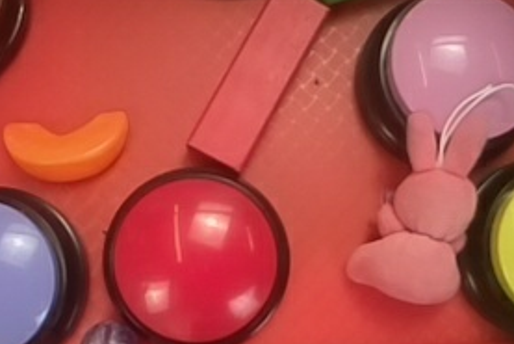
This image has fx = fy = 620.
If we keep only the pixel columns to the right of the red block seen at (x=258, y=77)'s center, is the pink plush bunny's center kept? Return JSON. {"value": "yes"}
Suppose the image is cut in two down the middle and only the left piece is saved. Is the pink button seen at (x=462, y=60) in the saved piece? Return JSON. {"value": "no"}
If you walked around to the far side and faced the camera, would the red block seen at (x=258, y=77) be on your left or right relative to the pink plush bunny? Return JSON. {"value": "right"}
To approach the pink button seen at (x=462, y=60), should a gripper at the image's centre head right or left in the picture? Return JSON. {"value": "right"}
